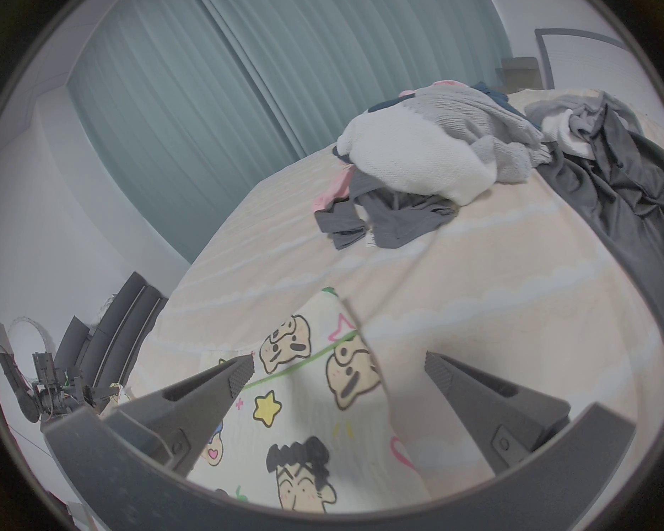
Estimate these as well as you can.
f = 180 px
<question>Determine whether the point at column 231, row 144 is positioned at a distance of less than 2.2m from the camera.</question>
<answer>Yes.</answer>
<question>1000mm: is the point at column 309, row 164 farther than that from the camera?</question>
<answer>No.</answer>
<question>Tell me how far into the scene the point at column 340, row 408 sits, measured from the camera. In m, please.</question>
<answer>About 0.083m.</answer>
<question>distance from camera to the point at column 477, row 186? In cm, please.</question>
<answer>About 13.7cm.</answer>
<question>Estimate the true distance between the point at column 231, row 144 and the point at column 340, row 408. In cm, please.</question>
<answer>About 146.4cm.</answer>
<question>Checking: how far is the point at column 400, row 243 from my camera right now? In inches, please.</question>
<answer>About 6.3in.</answer>
